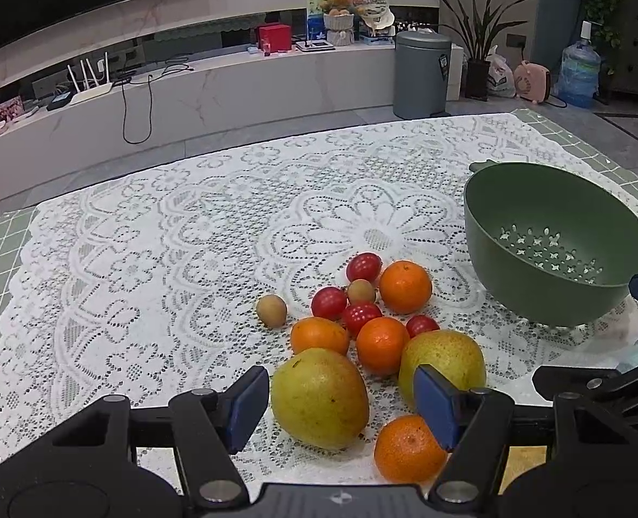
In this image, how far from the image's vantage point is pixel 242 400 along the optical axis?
11.2 cm

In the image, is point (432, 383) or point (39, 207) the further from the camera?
point (39, 207)

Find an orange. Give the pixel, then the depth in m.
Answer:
(408,449), 0.222 m

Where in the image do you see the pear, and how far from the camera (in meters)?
[319,397], 0.232 meters

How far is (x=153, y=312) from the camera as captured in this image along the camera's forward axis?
1.190 ft

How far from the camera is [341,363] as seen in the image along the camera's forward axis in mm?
250

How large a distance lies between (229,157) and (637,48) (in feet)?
10.010

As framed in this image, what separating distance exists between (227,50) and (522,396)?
1.946 m

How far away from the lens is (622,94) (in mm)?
2228

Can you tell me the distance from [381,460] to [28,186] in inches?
77.66

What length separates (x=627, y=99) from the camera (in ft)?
7.462

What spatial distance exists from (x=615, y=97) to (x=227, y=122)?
2.730m

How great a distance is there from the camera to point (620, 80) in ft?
6.767

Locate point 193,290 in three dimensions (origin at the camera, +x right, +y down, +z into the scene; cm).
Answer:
(-12.3, 3.0, 38.2)

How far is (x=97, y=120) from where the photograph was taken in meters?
1.482

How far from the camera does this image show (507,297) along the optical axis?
12.35 inches

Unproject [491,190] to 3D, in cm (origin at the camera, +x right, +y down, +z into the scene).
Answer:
(18.0, -7.4, 39.4)

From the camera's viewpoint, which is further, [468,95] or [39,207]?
[468,95]

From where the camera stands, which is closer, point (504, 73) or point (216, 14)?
point (216, 14)
